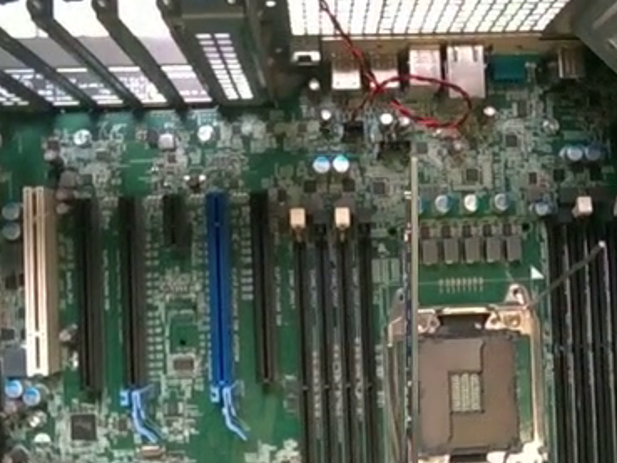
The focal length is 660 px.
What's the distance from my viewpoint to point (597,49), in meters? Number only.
0.272
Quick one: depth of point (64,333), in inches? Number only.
12.2
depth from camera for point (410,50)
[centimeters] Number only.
29.9
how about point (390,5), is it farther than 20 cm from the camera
yep
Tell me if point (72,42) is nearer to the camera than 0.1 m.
nope
